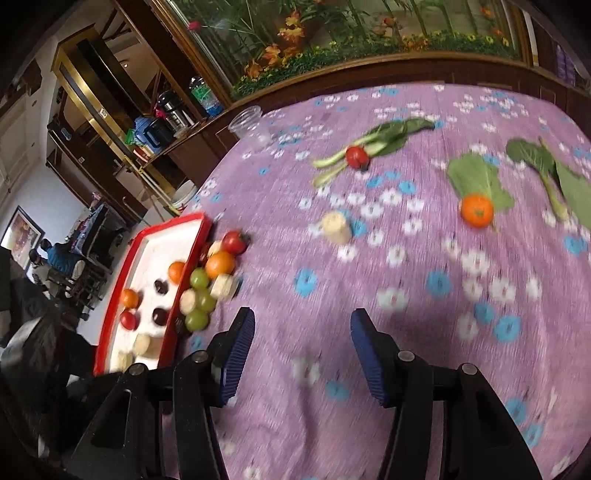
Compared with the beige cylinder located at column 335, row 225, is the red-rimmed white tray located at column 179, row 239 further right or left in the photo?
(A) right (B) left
B
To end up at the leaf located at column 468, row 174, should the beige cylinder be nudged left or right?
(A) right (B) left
A
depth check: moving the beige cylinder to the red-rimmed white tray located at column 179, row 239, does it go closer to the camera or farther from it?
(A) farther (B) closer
A
